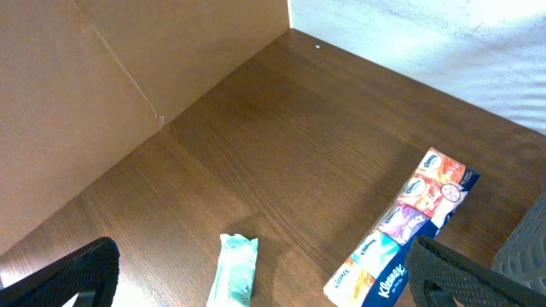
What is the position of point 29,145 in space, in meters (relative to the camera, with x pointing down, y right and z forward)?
(-0.014, -0.393, 0.442)

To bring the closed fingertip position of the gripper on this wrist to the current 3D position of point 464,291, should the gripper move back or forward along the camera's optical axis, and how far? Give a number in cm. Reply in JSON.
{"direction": "back", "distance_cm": 2.9}

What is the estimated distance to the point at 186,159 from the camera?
55.9 centimetres

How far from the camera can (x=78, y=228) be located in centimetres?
51.1

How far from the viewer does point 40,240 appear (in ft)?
1.677

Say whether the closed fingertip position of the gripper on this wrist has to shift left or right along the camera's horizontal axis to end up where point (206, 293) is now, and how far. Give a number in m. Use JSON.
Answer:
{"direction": "left", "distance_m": 0.100}

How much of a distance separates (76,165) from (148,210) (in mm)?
163

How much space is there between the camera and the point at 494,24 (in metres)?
0.413

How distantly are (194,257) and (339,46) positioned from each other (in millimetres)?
556

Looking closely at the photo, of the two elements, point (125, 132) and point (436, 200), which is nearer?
point (436, 200)

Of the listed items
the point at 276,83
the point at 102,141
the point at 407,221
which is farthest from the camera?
the point at 276,83

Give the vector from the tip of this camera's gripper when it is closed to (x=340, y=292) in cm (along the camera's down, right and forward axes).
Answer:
(13.6, 8.4, 24.4)

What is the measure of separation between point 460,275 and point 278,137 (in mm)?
487

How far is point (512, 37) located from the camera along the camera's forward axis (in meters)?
0.408

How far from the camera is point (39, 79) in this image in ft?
1.325

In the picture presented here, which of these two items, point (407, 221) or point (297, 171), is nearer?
point (407, 221)

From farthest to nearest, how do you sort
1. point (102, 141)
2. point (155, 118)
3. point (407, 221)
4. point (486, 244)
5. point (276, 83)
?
point (276, 83) > point (155, 118) > point (102, 141) > point (486, 244) > point (407, 221)

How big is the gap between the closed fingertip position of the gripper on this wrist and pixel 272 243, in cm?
36.1

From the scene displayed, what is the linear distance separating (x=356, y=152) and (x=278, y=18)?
16.06 inches

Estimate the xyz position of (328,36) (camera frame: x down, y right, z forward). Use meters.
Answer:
(-0.286, 0.132, 0.668)

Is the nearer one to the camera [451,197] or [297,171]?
[451,197]

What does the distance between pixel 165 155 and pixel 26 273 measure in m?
0.307

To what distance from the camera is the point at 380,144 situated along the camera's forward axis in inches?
19.89

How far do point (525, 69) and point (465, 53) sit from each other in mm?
87

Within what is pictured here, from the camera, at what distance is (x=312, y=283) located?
0.399m

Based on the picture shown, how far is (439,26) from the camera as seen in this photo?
0.469 meters

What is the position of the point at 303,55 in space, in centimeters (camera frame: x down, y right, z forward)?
(-24.2, 7.2, 67.4)
